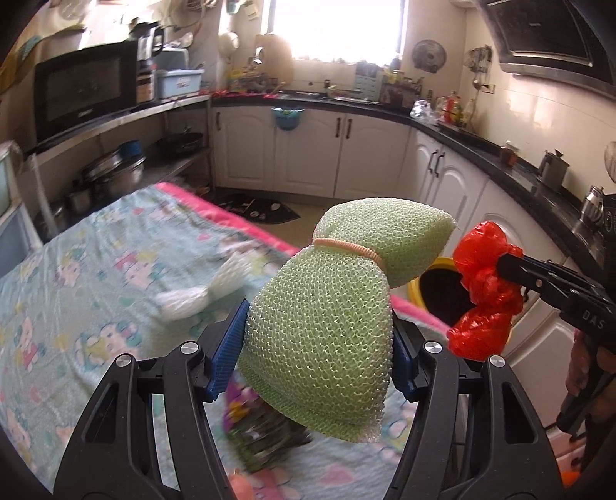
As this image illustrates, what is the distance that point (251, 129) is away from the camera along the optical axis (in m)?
1.334

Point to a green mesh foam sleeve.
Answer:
(335, 315)

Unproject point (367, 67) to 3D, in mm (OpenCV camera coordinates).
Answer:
(473, -1407, 1445)

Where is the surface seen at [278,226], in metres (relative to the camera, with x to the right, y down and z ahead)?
(-0.181, -0.113, 1.457)

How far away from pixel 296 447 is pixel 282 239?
1220mm

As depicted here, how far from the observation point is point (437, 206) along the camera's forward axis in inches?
37.10

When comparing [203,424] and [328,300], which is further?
[328,300]

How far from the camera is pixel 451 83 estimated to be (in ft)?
4.471

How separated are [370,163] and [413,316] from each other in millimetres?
1294

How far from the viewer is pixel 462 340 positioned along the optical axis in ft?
0.434

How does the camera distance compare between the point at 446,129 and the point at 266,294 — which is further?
the point at 446,129

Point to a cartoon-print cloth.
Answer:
(96,277)

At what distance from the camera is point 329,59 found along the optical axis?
57.83 inches

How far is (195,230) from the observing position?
0.426m

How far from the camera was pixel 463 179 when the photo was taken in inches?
28.81

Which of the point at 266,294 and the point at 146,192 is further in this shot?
the point at 146,192

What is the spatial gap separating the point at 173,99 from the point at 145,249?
1049 millimetres

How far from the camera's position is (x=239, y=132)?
1352 millimetres

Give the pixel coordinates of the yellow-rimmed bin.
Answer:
(435, 269)

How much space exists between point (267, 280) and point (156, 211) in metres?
0.337
